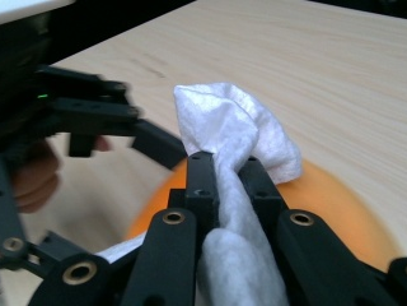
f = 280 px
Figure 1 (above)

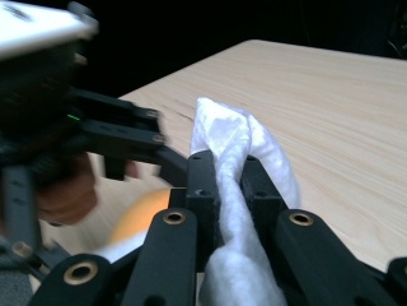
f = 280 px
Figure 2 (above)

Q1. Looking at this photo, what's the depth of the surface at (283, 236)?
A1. 6.4 centimeters

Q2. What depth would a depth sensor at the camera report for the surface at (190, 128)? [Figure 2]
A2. 40.5 centimeters

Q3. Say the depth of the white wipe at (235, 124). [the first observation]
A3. 11.3 centimeters

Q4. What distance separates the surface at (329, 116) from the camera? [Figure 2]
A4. 37.2 centimeters

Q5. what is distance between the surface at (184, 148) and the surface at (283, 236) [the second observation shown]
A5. 30.6 centimeters

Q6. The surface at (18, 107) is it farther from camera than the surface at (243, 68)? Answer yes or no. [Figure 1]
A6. no

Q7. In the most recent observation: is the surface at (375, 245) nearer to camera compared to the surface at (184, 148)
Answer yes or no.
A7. yes

